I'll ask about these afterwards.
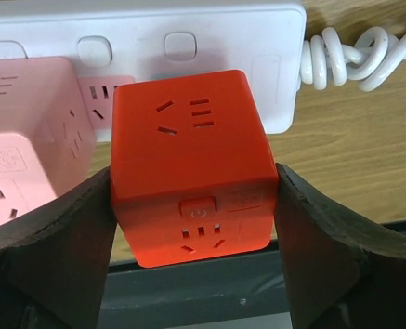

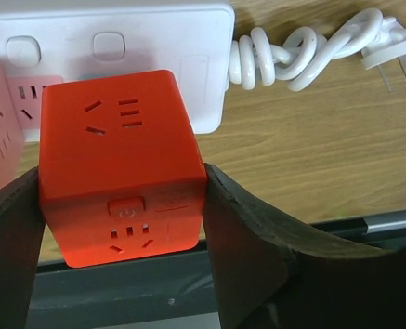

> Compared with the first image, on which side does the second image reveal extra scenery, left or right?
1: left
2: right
2
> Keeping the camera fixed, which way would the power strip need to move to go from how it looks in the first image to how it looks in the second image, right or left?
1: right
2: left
2
